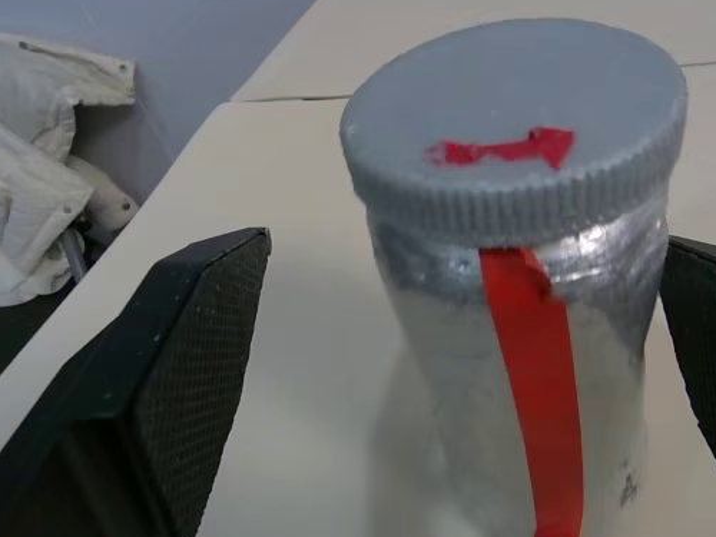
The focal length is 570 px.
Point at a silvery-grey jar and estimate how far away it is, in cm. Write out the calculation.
Position in the image: (516, 371)
Edges: (378, 266), (655, 298)
Size in pixels = sqrt((655 - 378)^2 + (298 - 266)^2) = 279 px
True size: about 4.1 cm
Distance = focal length * true size / size in pixels = 570 * 4.1 / 279 = 8.4 cm
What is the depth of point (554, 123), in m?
0.070
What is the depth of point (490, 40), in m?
0.093
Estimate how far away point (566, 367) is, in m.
0.077
